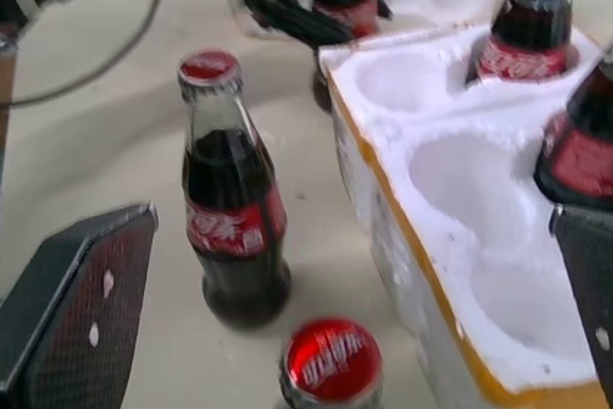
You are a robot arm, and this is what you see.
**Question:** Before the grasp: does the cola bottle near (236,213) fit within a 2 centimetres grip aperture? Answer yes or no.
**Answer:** no

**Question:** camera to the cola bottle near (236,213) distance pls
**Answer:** 29.3 centimetres.

